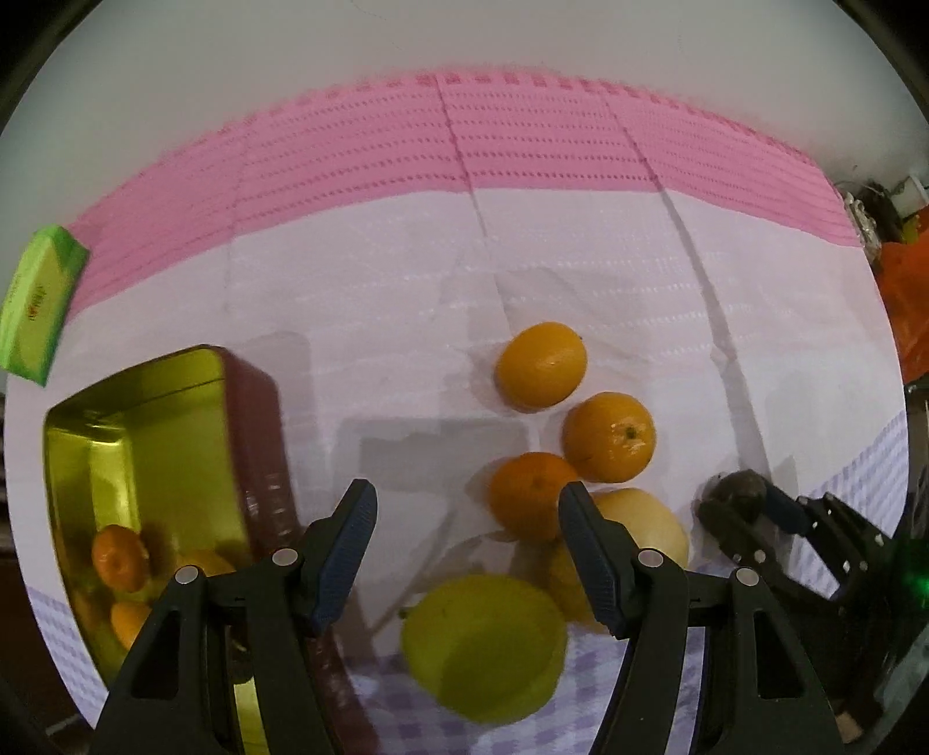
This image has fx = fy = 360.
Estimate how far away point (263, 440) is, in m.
0.136
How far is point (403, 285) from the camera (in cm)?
17.8
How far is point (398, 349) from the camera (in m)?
0.171
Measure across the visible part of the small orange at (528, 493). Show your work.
Real size ≈ 3.8 cm
Edge pixels: (513, 537), (543, 452)
Size in pixels = √((543 − 513)² + (537 − 452)²) = 90 px
